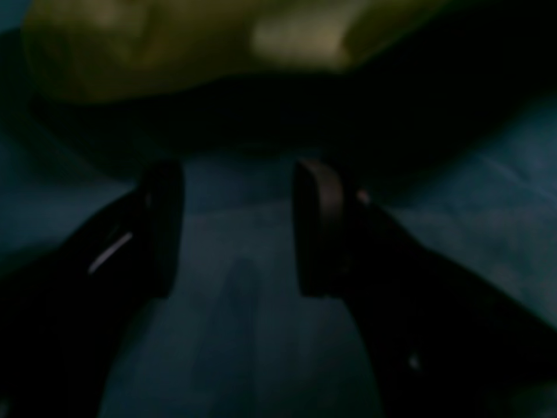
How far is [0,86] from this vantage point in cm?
13.9

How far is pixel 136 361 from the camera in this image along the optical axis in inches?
5.62

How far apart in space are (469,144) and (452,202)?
0.035 m

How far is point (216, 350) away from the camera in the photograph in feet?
0.495

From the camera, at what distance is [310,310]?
16.2 cm

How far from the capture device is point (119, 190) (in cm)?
14.7

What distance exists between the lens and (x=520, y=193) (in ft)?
0.629

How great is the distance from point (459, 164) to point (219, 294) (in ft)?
0.490

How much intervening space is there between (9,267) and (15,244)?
0.035 ft

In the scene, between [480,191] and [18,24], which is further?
[480,191]

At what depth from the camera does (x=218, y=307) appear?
0.501 feet

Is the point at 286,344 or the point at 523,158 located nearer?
the point at 286,344

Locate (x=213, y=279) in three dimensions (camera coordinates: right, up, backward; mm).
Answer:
(-32, -35, -153)

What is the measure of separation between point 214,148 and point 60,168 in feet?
0.244

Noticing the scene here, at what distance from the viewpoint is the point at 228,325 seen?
6.02 inches

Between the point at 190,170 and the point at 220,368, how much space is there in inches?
3.88

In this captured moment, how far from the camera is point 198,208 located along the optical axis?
15.5 cm

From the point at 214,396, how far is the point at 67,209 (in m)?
0.114

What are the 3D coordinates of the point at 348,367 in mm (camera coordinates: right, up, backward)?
(35, -81, -163)

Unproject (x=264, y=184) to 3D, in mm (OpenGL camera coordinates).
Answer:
(-8, 12, -162)
